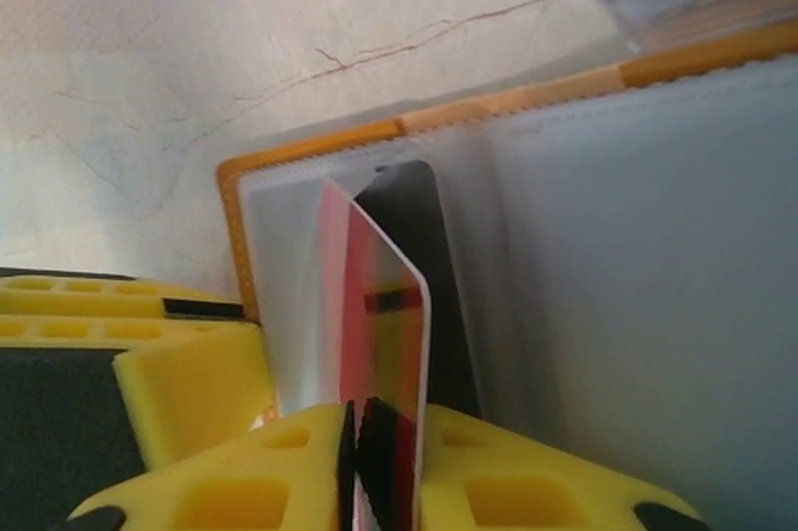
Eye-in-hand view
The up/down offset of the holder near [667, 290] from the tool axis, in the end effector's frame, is 26 millimeters up.
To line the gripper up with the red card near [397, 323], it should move 3 millimeters right and 21 millimeters up.
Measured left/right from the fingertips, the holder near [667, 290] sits 36 millimeters right.
